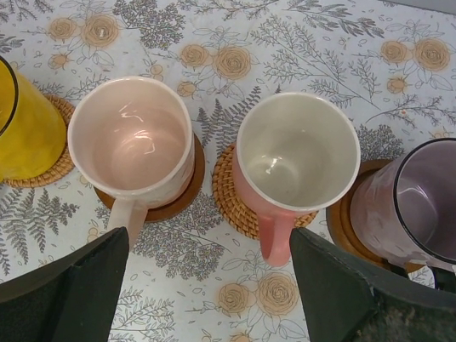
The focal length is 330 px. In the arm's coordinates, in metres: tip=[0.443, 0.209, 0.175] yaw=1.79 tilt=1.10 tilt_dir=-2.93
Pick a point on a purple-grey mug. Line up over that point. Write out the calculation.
Purple-grey mug: at (414, 212)
Spot straight below the gripper: (210, 254)
Gap right in the image ≈ 0.187 m
Gap up in the image ≈ 0.036 m
Image right, in the arm's axes = (cos(yaw), sin(yaw)) = (cos(1.79), sin(1.79)) = (-0.217, 0.976)
Image up, in the arm's axes = (-sin(yaw), cos(yaw)) = (-0.976, -0.217)
Move = gap right * image right + gap up * image up = 0.187 * (-0.217, 0.976) + 0.036 * (-0.976, -0.217) = (-0.076, 0.175) m
Target = tip + move = (0.443, 0.209) + (-0.076, 0.175) = (0.367, 0.384) m
Distance to move = sqrt((-0.076)^2 + 0.175^2) = 0.191 m
Lined up before the move (within 0.02 m)? 0.191 >= 0.02, so no
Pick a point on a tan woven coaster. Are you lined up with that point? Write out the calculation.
Tan woven coaster: at (238, 215)
Spot straight below the gripper: (210, 254)
Gap right in the image ≈ 0.026 m
Gap up in the image ≈ 0.035 m
Image right, in the arm's axes = (cos(yaw), sin(yaw)) = (cos(1.79), sin(1.79)) = (-0.217, 0.976)
Image up, in the arm's axes = (-sin(yaw), cos(yaw)) = (-0.976, -0.217)
Move = gap right * image right + gap up * image up = 0.026 * (-0.217, 0.976) + 0.035 * (-0.976, -0.217) = (-0.040, 0.018) m
Target = tip + move = (0.443, 0.209) + (-0.040, 0.018) = (0.403, 0.227) m
Distance to move = sqrt((-0.040)^2 + 0.018^2) = 0.044 m
Lined up (within 0.02 m)? 0.044 >= 0.02, so no
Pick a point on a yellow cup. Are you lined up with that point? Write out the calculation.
Yellow cup: at (17, 141)
Spot straight below the gripper: (210, 254)
Gap right in the image ≈ -0.144 m
Gap up in the image ≈ 0.078 m
Image right, in the arm's axes = (cos(yaw), sin(yaw)) = (cos(1.79), sin(1.79)) = (-0.217, 0.976)
Image up, in the arm's axes = (-sin(yaw), cos(yaw)) = (-0.976, -0.217)
Move = gap right * image right + gap up * image up = -0.144 * (-0.217, 0.976) + 0.078 * (-0.976, -0.217) = (-0.045, -0.157) m
Target = tip + move = (0.443, 0.209) + (-0.045, -0.157) = (0.398, 0.052) m
Distance to move = sqrt((-0.045)^2 + (-0.157)^2) = 0.163 m
Lined up (within 0.02 m)? 0.163 >= 0.02, so no
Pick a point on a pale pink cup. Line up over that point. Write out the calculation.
Pale pink cup: at (297, 151)
Spot straight below the gripper: (210, 254)
Gap right in the image ≈ 0.077 m
Gap up in the image ≈ 0.087 m
Image right, in the arm's axes = (cos(yaw), sin(yaw)) = (cos(1.79), sin(1.79)) = (-0.217, 0.976)
Image up, in the arm's axes = (-sin(yaw), cos(yaw)) = (-0.976, -0.217)
Move = gap right * image right + gap up * image up = 0.077 * (-0.217, 0.976) + 0.087 * (-0.976, -0.217) = (-0.102, 0.056) m
Target = tip + move = (0.443, 0.209) + (-0.102, 0.056) = (0.341, 0.265) m
Distance to move = sqrt((-0.102)^2 + 0.056^2) = 0.116 m
Lined up before the move (within 0.02 m)? 0.116 >= 0.02, so no
